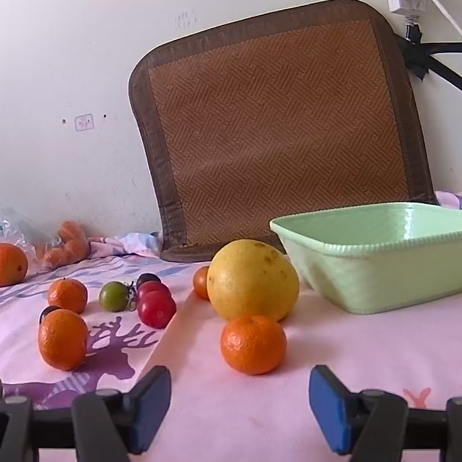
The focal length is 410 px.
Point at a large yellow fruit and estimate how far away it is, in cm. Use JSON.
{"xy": [252, 280], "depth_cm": 26.8}
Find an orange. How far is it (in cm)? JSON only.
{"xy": [252, 342], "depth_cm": 22.6}
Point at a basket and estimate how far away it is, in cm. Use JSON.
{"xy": [390, 255], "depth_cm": 25.6}
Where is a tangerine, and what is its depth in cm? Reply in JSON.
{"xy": [65, 293], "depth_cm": 35.4}
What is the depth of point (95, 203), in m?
0.64
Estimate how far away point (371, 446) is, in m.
0.07
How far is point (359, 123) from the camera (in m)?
0.50
